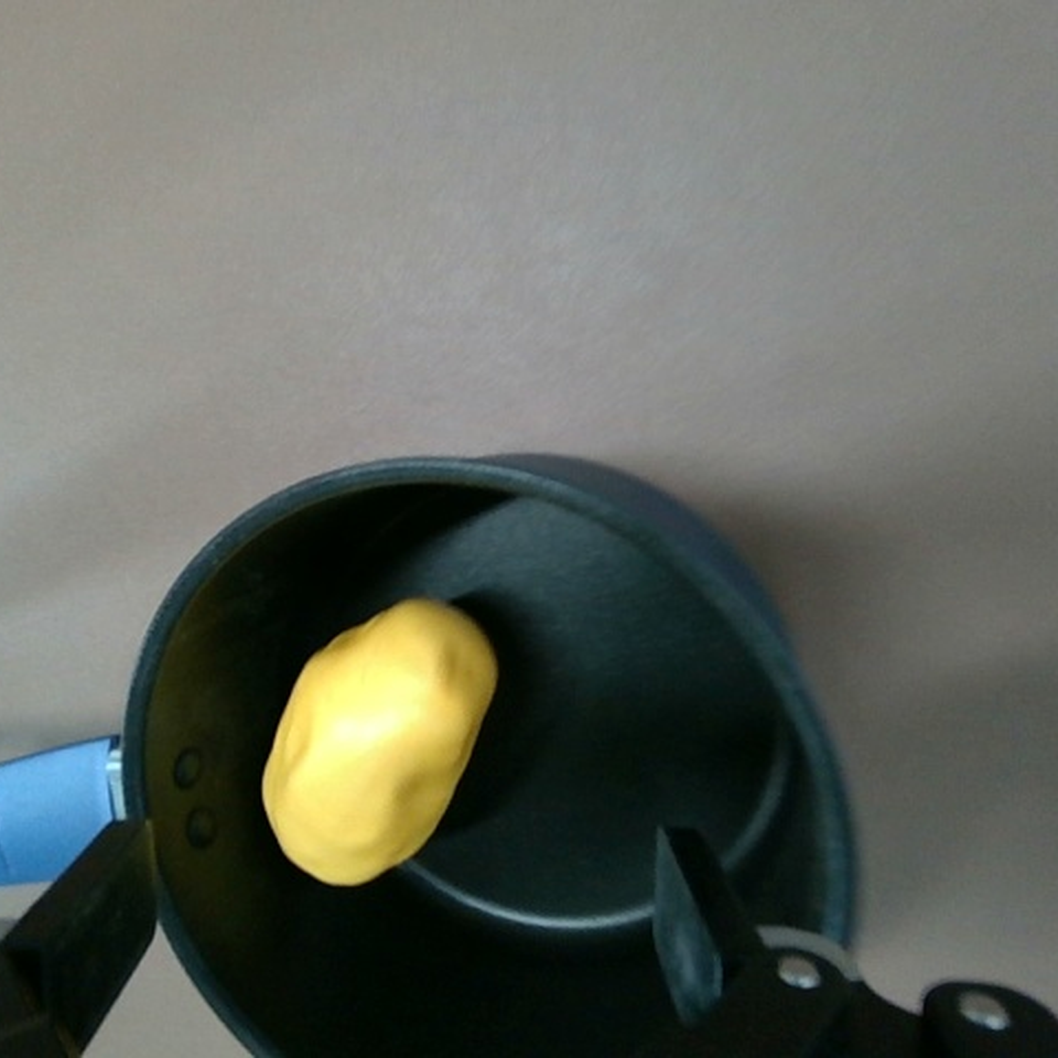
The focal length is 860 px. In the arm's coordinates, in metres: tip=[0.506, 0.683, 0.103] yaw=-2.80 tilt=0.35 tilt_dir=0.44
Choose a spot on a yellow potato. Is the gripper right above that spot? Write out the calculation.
Yellow potato: at (386, 706)
Where the gripper would land: (535, 693)
Offset right in the image ≈ -0.022 m
Offset up in the image ≈ 0.012 m
Image right, in the arm's axes = (cos(yaw), sin(yaw)) = (cos(-2.80), sin(-2.80)) = (-0.942, -0.335)
Image up, in the arm's axes = (-sin(yaw), cos(yaw)) = (0.335, -0.942)
Move = offset right × image right + offset up × image up = -0.022 × (-0.942, -0.335) + 0.012 × (0.335, -0.942) = (0.025, -0.004) m
Target = tip + move = (0.506, 0.683) + (0.025, -0.004) = (0.531, 0.679) m
Length of the move = √(0.025² + (-0.004)²) = 0.025 m
Lined up (within 0.02 m)? 0.025 ≥ 0.02, so no
